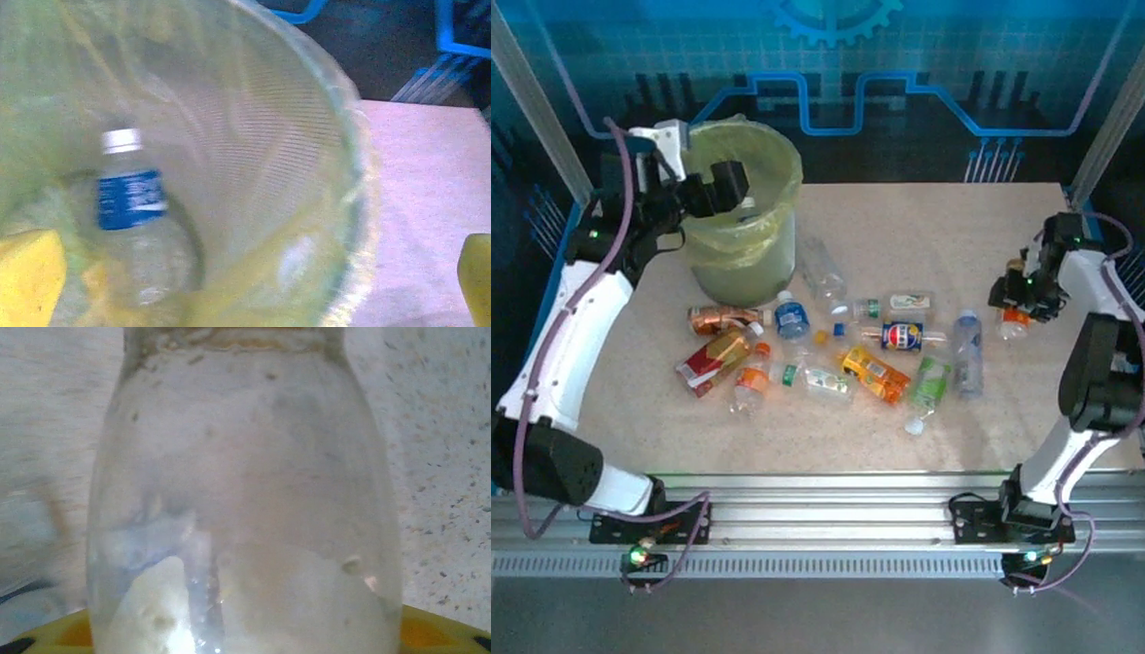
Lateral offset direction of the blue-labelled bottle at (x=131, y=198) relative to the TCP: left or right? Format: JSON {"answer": "left"}
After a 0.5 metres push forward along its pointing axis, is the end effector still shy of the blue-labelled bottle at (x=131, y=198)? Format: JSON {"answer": false}
